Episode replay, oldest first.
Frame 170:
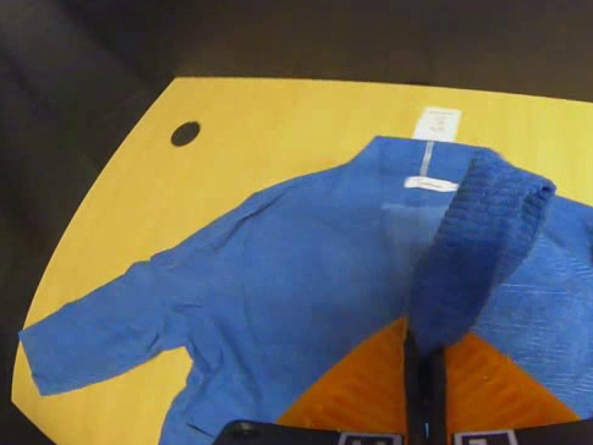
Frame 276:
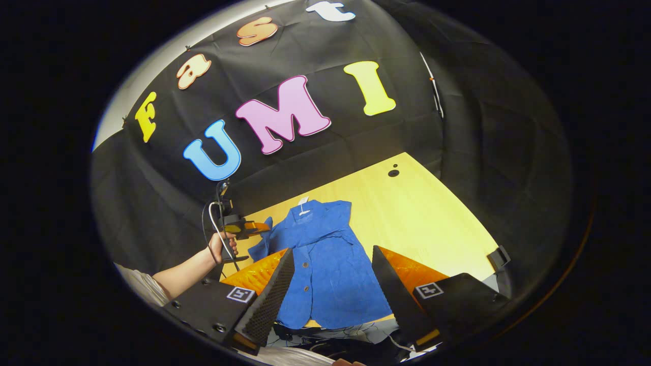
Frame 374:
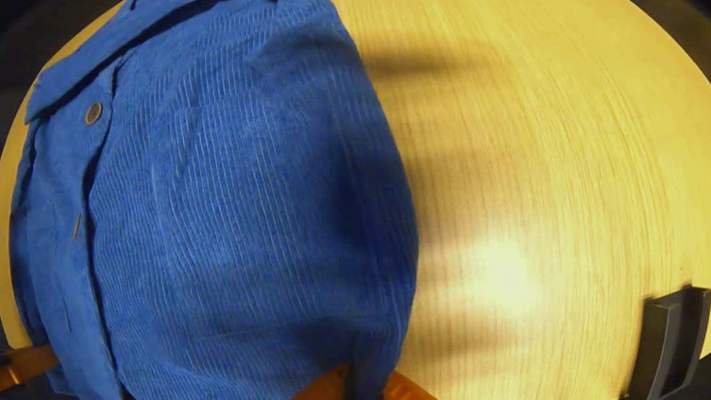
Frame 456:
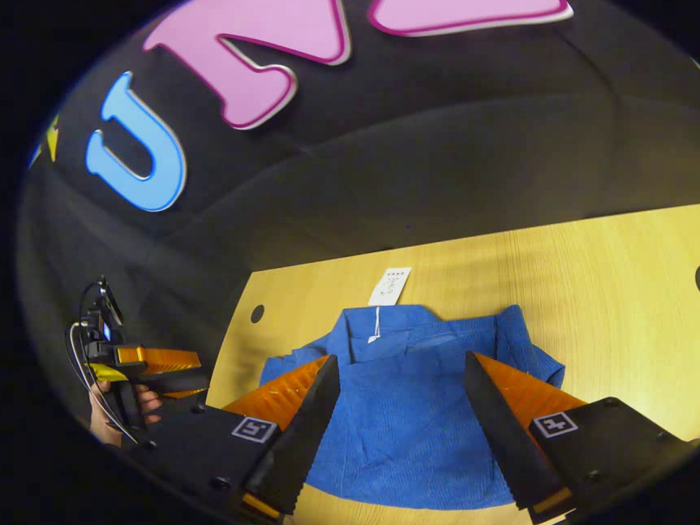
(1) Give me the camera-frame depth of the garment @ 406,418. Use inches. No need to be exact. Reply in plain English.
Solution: Its depth is about 10 inches.
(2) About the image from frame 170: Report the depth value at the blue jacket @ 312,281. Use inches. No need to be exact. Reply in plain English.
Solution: Looks like 16 inches.
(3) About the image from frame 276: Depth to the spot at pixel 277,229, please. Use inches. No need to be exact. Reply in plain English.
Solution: Looks like 30 inches.
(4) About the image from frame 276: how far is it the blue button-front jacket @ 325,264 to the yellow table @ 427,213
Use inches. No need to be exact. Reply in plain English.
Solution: approx 15 inches
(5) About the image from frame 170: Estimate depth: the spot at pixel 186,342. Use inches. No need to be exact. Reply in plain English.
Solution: Looks like 16 inches.
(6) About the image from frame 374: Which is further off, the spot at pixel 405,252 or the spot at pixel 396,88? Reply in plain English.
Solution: That would be the spot at pixel 396,88.
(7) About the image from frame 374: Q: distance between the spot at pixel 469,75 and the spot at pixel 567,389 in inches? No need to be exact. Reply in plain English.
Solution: It's about 7 inches.
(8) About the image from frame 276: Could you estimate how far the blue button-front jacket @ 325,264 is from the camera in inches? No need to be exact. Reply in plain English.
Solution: I'd say 19 inches.
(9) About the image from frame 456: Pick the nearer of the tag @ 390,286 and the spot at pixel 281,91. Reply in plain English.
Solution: The spot at pixel 281,91, I think.
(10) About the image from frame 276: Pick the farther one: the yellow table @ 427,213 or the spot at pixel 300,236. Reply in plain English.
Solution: The spot at pixel 300,236 sits farther back.
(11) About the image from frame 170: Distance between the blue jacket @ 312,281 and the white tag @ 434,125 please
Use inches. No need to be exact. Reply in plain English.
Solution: About 10 inches, straight-line.
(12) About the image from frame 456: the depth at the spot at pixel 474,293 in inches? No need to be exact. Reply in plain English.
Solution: 12 inches or so.
